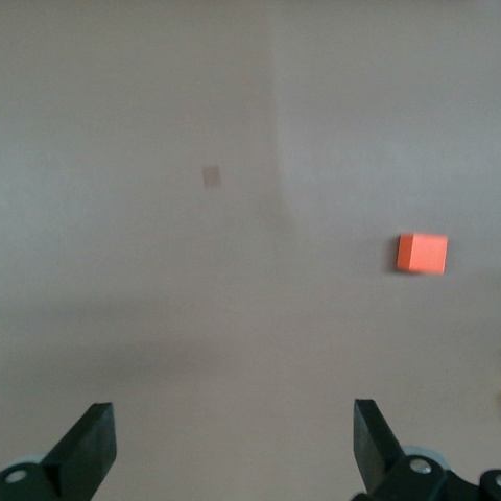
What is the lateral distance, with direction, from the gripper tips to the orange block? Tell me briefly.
About 22.6 centimetres to the right, I think.
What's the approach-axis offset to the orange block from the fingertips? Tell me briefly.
38.7 centimetres ahead.
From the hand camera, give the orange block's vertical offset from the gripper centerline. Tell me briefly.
I'd say 3.4 centimetres up.
